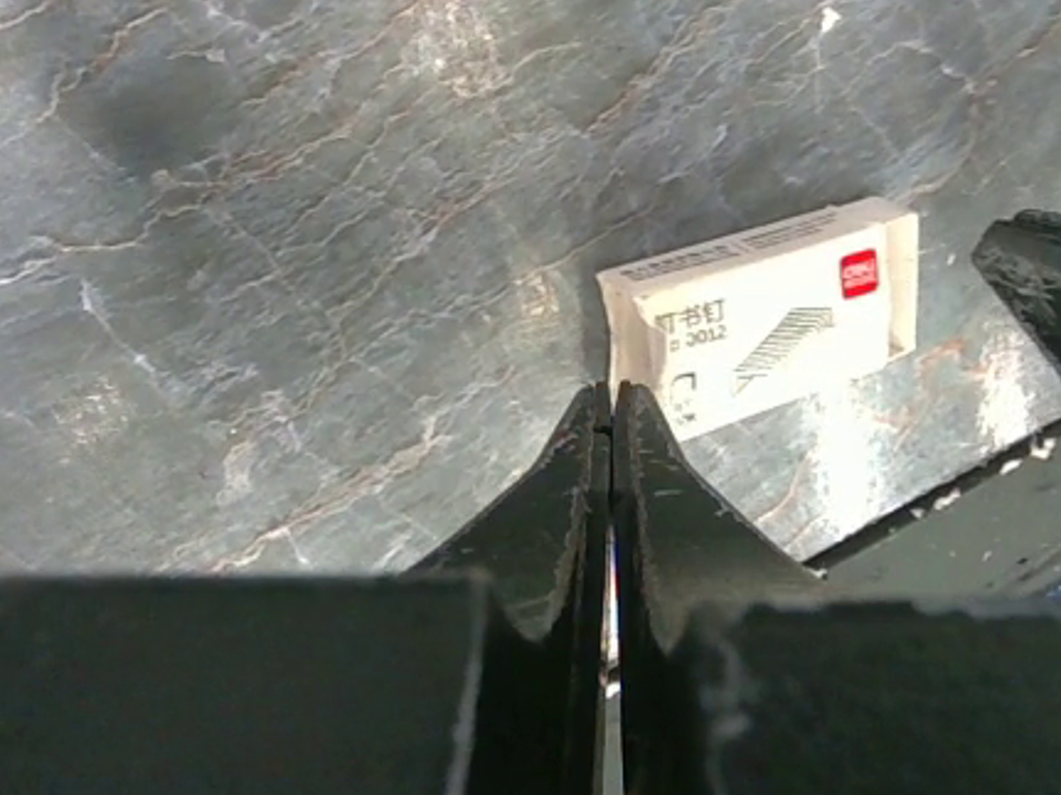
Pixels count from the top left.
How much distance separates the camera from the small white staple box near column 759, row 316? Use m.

0.169 m

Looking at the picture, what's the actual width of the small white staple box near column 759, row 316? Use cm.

3.2 cm

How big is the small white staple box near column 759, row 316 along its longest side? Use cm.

6.1 cm

